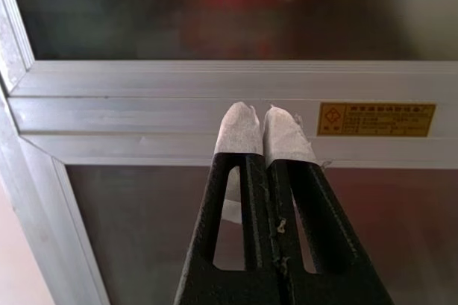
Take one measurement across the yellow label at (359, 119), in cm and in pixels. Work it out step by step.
Real size ≈ 9.0 cm
Edges: (318, 119), (432, 119)
Size in pixels = 432 - 318 = 114 px
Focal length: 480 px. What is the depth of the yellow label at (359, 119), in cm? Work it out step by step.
Distance from the camera = focal length * real size / size in pixels = 480 * 9.0 / 114 = 37.9 cm
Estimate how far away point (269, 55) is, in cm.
37.3
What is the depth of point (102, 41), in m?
0.377
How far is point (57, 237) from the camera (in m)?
0.512
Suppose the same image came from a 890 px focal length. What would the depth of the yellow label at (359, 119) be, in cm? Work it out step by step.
Distance from the camera = focal length * real size / size in pixels = 890 * 9.0 / 114 = 70.3 cm
